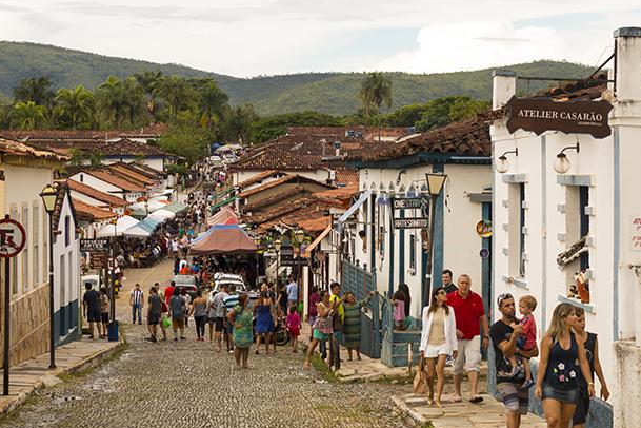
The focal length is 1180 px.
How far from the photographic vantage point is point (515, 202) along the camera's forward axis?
53.1ft

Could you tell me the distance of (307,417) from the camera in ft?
49.7

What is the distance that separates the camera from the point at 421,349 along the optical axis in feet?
49.7

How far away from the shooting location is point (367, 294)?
84.3ft

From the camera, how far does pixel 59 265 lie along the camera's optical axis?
1178 inches

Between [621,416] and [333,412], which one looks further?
[333,412]

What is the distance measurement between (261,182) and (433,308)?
59.6 meters

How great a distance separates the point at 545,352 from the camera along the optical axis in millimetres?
10367

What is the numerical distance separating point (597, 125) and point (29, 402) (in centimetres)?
932

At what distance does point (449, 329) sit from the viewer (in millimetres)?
14843

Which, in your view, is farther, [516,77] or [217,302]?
[217,302]

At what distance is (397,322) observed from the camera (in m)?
21.3

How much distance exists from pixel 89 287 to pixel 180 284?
3844 mm

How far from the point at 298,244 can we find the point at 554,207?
77.3ft

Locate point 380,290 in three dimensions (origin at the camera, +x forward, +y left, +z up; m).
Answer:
(28.04, -1.42, -1.81)

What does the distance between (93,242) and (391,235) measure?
690 centimetres

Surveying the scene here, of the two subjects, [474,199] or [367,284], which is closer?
[474,199]

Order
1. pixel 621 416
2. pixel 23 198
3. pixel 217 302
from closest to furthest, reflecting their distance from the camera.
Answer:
pixel 621 416
pixel 23 198
pixel 217 302

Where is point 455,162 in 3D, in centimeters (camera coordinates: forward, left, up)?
(2209, -251, 95)

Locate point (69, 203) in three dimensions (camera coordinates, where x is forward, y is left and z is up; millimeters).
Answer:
(31358, 6679, 267)

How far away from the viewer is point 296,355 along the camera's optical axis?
2645 centimetres

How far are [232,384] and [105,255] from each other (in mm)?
14093

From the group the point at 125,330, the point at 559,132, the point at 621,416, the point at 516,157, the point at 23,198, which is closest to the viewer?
the point at 621,416
